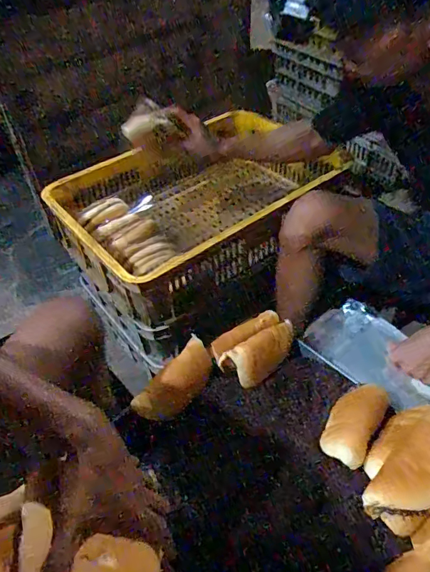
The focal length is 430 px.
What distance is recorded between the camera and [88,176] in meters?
1.028

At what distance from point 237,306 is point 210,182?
0.402 meters

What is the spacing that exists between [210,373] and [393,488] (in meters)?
0.312

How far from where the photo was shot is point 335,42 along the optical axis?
3.353ft

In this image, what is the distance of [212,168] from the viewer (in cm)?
114.5

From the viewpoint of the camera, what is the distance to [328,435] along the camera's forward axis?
25.24 inches

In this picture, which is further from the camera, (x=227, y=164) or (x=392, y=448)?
(x=227, y=164)

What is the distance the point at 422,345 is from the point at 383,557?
0.315 m

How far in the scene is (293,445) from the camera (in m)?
0.681

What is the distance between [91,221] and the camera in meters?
1.011

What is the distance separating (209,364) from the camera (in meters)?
0.721

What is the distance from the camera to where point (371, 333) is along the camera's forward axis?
84.5 cm

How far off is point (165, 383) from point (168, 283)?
0.202 meters

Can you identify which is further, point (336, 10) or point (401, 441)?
point (336, 10)

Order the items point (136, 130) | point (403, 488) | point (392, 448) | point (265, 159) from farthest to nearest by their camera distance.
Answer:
point (265, 159) → point (136, 130) → point (392, 448) → point (403, 488)

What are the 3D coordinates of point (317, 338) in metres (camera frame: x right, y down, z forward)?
(0.207, 0.106, 0.878)

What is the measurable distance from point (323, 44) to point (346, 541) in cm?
102.7

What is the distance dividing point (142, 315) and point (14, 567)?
0.516 m

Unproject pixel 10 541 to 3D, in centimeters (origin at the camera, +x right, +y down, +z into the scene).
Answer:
(-18.1, 22.7, 38.6)

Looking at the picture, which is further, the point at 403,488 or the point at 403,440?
the point at 403,440

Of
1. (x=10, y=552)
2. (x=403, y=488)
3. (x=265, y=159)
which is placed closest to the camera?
(x=10, y=552)

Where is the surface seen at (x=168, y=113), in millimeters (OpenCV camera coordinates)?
(-93, -345, 868)

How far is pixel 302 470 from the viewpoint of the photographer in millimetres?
655
